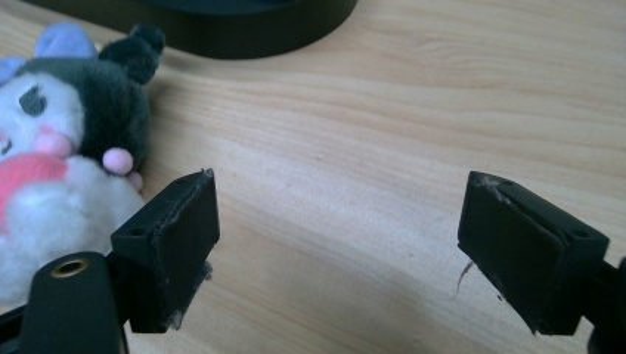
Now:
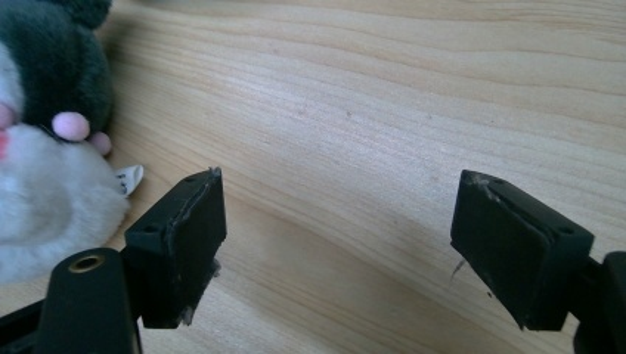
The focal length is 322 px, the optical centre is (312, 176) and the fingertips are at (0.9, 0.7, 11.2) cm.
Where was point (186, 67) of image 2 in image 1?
[214, 120]
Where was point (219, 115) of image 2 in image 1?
[242, 160]
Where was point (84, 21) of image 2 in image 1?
[137, 78]
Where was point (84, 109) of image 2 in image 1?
[130, 148]
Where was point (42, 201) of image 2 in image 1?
[96, 218]
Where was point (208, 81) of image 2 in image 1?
[234, 132]
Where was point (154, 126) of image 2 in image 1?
[182, 168]
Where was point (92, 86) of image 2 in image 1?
[138, 129]
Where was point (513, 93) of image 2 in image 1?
[500, 144]
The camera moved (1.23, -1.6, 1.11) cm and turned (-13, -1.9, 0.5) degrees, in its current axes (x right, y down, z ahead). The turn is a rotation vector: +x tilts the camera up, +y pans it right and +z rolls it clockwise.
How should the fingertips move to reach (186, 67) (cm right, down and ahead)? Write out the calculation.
Same point in image 1: (214, 120)
Lens distortion: small
Corrected for the turn = (214, 120) rotated by (13, 1.9, -0.5) degrees = (218, 42)
Shift in x = 218 - 186 = 32 px
Pixels from centre = 218 - 312 = -94 px
Depth = (focal length * move right - pixels from centre * move ahead) / shift = (322 * 1.23 - (-94) * 1.11) / 32 = (396.06 - (-104.34)) / 32 = 500.4 / 32 = 15.6 cm
Right of the camera = (x - centre x) * depth / focal length = (186 - 312) * 15.6 / 322 = -6.1 cm
Down from the camera = (y - centre y) * depth / focal length = (67 - 176) * 15.6 / 322 = -5.3 cm
Offset = (right, down, depth) - fingertips = (-6.1, -5.3, 15.6) - (0.9, 0.7, 11.2) = (-7.0, -6.0, 4.4) cm
Is that point where the fingertips would close? no
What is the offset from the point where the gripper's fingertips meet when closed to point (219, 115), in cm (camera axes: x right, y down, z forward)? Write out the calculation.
Same point in image 1: (242, 160)
Lens distortion: small
Corrected for the turn = (242, 160) rotated by (13, 1.9, -0.5) degrees = (250, 86)
Shift in x = 250 - 219 = 31 px
Pixels from centre = 250 - 312 = -62 px
Depth = (focal length * move right - pixels from centre * move ahead) / shift = (322 * 1.23 - (-62) * 1.11) / 31 = (396.06 - (-68.82)) / 31 = 464.88 / 31 = 15.0 cm
Right of the camera = (x - centre x) * depth / focal length = (219 - 312) * 15.0 / 322 = -4.3 cm
Down from the camera = (y - centre y) * depth / focal length = (115 - 176) * 15.0 / 322 = -2.8 cm
Offset = (right, down, depth) - fingertips = (-4.3, -2.8, 15.0) - (0.9, 0.7, 11.2) = (-5.2, -3.5, 3.8) cm
Is that point where the fingertips would close? no
